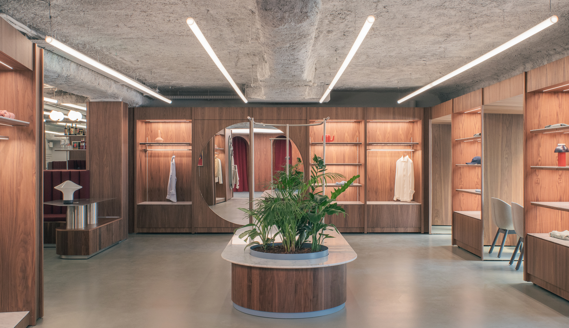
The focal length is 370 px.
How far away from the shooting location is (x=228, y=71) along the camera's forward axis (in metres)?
6.70

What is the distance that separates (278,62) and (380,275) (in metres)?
3.03

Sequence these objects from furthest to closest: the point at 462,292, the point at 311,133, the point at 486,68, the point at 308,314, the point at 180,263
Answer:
the point at 311,133, the point at 486,68, the point at 180,263, the point at 462,292, the point at 308,314

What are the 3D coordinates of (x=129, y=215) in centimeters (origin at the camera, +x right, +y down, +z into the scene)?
(-327, 109, 782)

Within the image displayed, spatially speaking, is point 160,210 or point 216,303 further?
point 160,210

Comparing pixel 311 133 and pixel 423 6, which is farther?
pixel 311 133

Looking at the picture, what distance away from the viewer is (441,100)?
8.84 m

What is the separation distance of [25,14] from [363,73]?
5181 mm

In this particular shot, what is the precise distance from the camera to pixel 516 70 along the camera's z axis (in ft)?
21.1

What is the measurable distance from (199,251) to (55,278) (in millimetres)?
2129

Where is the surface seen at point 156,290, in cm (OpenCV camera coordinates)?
(-148, 145, 427)

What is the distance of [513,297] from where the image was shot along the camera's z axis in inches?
159

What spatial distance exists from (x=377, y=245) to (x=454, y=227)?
4.56ft

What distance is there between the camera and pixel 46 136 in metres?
15.0

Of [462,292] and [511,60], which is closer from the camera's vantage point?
[462,292]

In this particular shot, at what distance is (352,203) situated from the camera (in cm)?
793

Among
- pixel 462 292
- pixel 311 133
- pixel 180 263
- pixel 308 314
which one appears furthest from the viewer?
pixel 311 133

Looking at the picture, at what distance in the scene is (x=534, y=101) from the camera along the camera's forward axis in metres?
4.47

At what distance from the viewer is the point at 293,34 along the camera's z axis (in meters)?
3.70

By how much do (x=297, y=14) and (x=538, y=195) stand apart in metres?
3.62

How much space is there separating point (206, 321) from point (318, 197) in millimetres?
1588

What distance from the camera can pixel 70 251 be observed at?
5699 millimetres

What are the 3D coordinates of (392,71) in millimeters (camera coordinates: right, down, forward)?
(1994, -1710, 6824)
